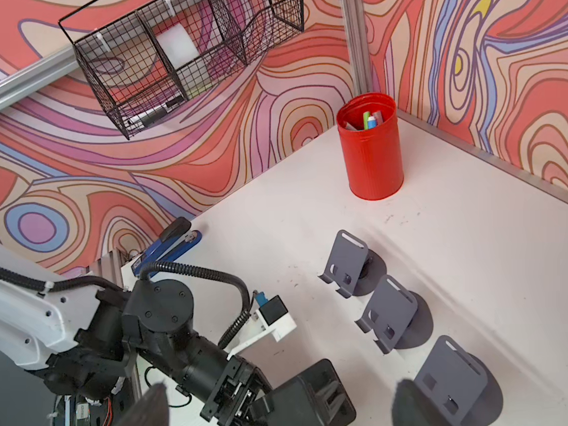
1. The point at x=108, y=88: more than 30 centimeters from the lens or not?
yes
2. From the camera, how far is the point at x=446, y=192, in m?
0.620 meters
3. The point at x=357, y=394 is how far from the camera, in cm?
45.3 centimeters
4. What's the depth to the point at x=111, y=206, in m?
0.759 meters
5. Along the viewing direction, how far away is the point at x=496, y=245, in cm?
52.5 centimeters
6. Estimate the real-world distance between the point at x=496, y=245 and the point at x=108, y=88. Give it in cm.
70.9 centimeters
